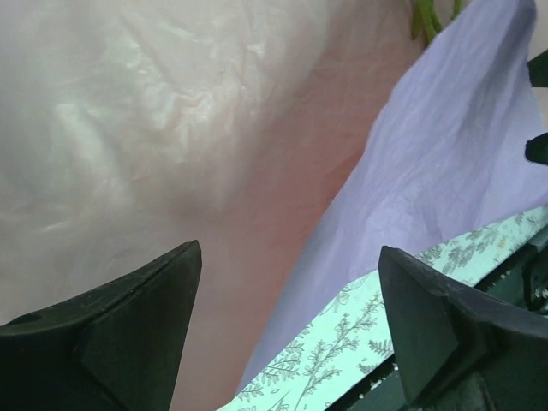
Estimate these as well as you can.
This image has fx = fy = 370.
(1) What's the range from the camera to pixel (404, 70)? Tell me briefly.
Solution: 24.3 centimetres, roughly.
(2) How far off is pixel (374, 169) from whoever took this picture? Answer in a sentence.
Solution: I'd say 24.6 centimetres.
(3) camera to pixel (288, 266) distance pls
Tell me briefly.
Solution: 22.9 centimetres or so.
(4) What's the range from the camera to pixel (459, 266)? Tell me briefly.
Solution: About 32.0 centimetres.
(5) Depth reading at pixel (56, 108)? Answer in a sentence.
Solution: I'd say 15.7 centimetres.
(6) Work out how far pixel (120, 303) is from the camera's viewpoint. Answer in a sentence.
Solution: Its depth is about 8.8 centimetres.
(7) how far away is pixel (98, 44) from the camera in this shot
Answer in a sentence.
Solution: I'd estimate 16.0 centimetres.
